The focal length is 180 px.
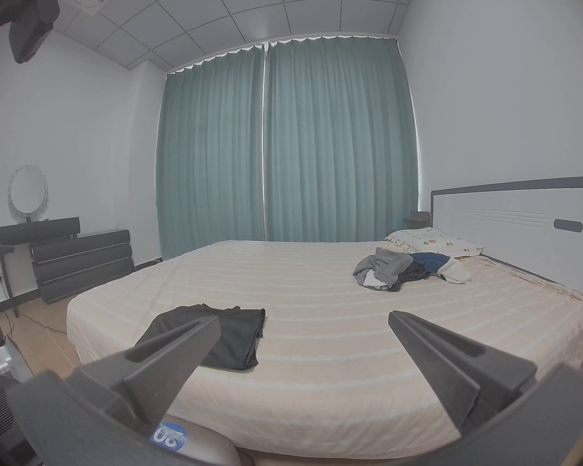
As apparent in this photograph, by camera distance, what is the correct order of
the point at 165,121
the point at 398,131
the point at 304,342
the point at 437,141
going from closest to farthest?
the point at 304,342, the point at 437,141, the point at 398,131, the point at 165,121

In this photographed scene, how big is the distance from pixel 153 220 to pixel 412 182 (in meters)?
3.295

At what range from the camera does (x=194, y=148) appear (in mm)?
2090

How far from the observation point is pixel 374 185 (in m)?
1.800

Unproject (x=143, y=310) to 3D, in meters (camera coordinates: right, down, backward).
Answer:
(-0.494, 0.260, -0.498)

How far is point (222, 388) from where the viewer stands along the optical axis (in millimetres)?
287

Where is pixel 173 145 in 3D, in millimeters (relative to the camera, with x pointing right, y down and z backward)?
(-1625, -1174, -2141)

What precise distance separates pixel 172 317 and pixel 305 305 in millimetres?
415

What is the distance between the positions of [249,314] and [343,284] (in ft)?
1.353

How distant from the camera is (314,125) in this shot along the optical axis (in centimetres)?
179.7

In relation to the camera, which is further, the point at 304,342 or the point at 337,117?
the point at 337,117

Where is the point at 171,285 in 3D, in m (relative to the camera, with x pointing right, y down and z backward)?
(-0.516, 0.230, -0.706)

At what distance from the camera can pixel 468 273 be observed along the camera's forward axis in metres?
0.584

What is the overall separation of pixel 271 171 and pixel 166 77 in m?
2.457

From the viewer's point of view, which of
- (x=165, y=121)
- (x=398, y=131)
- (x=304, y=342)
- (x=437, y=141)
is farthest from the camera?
(x=165, y=121)

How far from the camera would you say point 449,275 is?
24.38 inches

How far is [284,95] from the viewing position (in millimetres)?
1790

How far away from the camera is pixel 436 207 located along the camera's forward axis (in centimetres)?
133.6

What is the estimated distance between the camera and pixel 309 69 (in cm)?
169.1

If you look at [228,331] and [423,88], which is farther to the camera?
[423,88]

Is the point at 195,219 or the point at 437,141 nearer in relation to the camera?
the point at 437,141

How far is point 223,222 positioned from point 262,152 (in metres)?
0.939

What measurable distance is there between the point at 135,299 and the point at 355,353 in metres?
0.753
